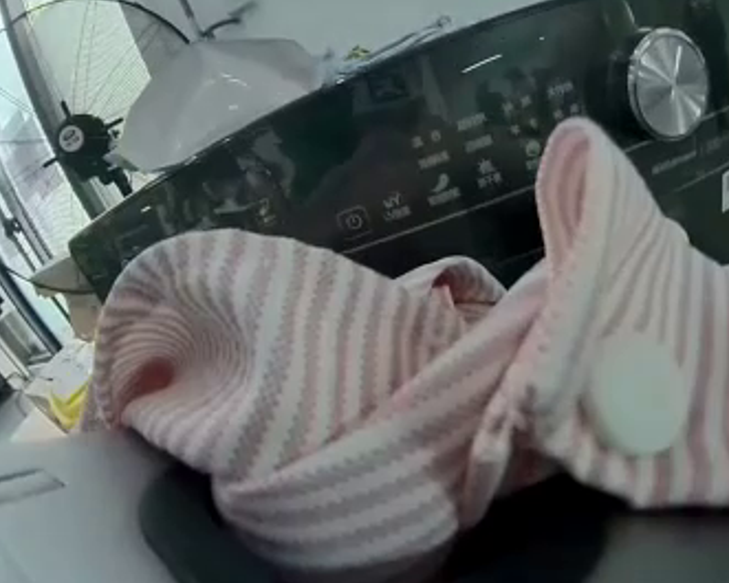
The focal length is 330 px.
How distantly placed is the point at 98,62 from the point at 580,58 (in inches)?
49.75

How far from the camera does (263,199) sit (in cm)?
18.4

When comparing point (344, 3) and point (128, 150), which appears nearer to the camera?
point (128, 150)

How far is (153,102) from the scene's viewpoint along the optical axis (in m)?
0.210

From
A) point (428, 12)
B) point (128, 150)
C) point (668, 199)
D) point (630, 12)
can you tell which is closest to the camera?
point (630, 12)

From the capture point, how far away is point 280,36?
717 mm

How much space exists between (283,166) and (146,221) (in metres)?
0.120

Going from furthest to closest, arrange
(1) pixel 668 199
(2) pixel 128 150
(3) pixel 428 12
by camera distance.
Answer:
(3) pixel 428 12 → (2) pixel 128 150 → (1) pixel 668 199

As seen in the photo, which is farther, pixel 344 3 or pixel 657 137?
pixel 344 3

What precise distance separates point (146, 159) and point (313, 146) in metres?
0.152

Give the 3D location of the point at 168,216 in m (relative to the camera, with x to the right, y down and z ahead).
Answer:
(-0.137, -0.047, 0.210)

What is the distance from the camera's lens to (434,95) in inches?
5.57

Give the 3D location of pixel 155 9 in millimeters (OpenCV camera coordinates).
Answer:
(-643, -794, 669)

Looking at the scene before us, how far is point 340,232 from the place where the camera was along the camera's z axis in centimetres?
17.9

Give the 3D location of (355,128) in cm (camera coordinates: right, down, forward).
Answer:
(-0.5, -8.6, 16.3)

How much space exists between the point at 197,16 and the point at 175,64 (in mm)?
817

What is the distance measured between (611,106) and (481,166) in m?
0.086

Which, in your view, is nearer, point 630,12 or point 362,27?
point 630,12

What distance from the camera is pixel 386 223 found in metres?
0.187

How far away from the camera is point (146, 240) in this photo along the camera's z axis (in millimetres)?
223

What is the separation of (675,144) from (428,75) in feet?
0.519

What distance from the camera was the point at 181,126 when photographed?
0.732 feet

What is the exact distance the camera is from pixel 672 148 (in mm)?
142
